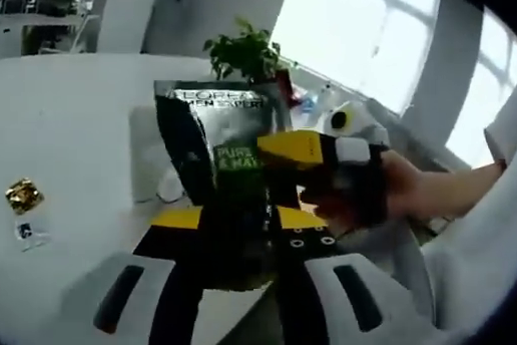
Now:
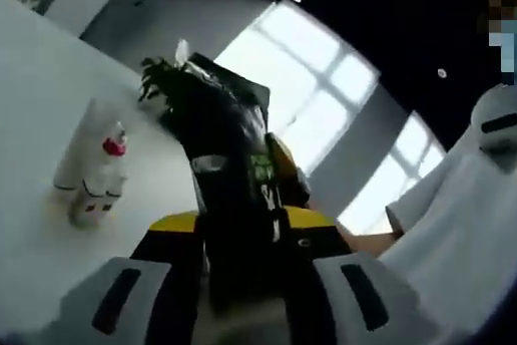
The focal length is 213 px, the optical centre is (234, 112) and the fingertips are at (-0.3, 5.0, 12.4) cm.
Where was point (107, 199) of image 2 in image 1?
[186, 200]
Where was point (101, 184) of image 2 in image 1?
[173, 188]
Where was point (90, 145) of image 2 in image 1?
[150, 155]
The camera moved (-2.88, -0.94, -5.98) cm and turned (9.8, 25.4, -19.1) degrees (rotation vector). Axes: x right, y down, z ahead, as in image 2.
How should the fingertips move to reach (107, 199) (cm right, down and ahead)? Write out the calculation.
Match in image 1: (186, 200)
Lens distortion: too large to triangulate
Depth by eye ≈ 24.4 cm
Right of the camera ≈ -17.9 cm
Down from the camera ≈ 12.3 cm
Offset = (right, down, depth) − fingertips = (-17.9, 12.3, 24.4) − (-0.3, 5.0, 12.4) = (-17.6, 7.3, 12.0) cm
Is that point where the fingertips would close? no
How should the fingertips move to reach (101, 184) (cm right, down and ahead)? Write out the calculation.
Match in image 1: (173, 188)
Lens distortion: too large to triangulate
Depth by eye ≈ 22.1 cm
Right of the camera ≈ -16.9 cm
Down from the camera ≈ 9.1 cm
Offset = (right, down, depth) − fingertips = (-16.9, 9.1, 22.1) − (-0.3, 5.0, 12.4) = (-16.6, 4.1, 9.7) cm
Is that point where the fingertips would close? no
